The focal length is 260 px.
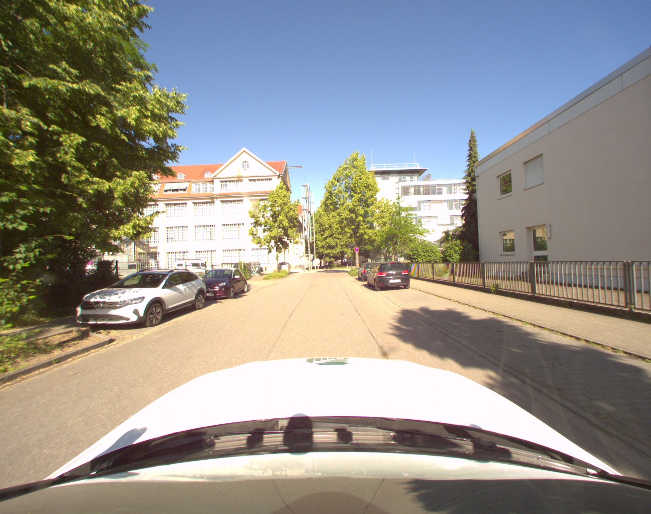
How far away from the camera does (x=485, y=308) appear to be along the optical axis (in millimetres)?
7253

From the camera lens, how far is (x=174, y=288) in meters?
8.05

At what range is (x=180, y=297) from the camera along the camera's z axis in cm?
822

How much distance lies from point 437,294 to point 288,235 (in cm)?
2041

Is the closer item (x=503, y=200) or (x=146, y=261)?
(x=503, y=200)

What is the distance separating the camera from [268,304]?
987cm

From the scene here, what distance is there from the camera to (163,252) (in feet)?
173

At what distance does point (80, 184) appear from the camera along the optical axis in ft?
16.8

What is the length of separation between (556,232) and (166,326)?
17.1 meters

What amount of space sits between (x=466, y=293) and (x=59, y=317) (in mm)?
14111

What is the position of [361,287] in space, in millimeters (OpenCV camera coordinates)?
(2177, 1827, 15370)

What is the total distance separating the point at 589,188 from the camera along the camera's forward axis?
11.1 metres

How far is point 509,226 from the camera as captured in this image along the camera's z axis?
15966mm

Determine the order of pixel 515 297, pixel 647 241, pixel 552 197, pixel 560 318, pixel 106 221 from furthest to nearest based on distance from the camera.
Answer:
pixel 552 197 > pixel 647 241 > pixel 515 297 > pixel 106 221 > pixel 560 318

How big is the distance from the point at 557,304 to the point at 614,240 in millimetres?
6180

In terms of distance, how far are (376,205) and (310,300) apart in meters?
18.8

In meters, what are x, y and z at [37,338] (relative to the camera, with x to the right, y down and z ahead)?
(-5.83, 1.63, 5.13)

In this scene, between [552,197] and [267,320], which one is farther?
[552,197]

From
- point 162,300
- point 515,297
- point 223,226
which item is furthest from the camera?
point 223,226

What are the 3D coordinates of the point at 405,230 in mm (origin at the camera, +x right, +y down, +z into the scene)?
(13824, -4458, 44286)

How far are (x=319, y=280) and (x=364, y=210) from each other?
31.6 ft

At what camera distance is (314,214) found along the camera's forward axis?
56377 millimetres
